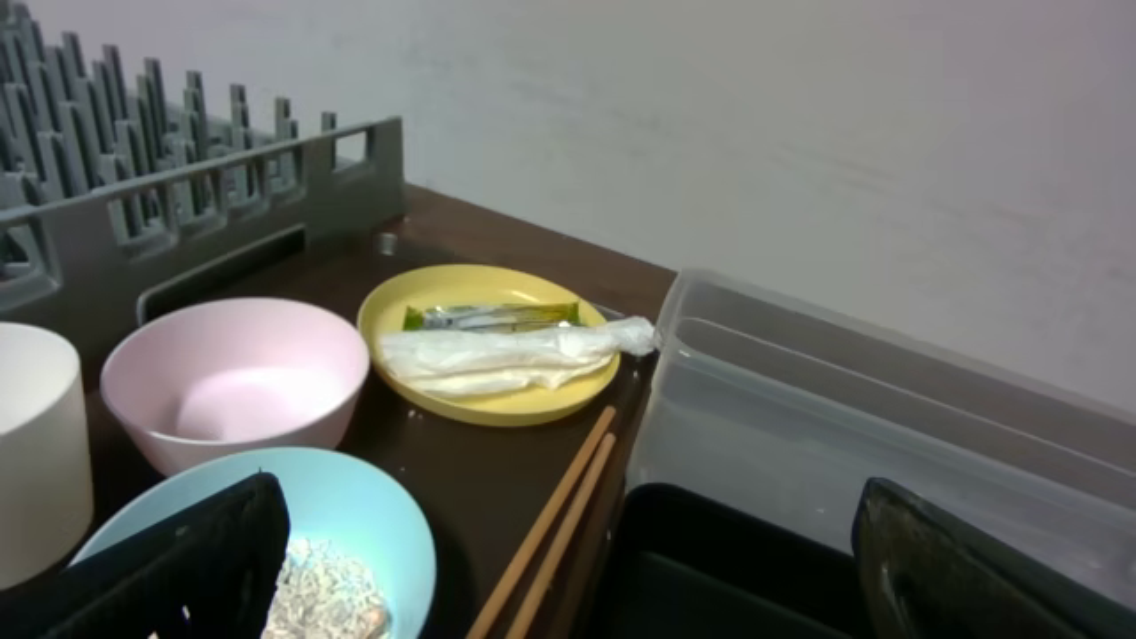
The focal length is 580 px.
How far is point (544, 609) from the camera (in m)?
0.258
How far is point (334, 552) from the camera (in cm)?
24.5
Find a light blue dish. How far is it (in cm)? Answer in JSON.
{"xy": [352, 508], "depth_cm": 24.6}
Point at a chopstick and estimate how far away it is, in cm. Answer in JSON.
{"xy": [522, 556], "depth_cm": 28.0}
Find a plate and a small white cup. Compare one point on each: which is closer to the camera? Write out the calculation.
Plate: pixel (448, 284), depth ≈ 48.1 cm
Small white cup: pixel (45, 455), depth ≈ 21.2 cm
Depths: 21.2 < 48.1
Answer: small white cup
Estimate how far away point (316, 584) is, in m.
0.239
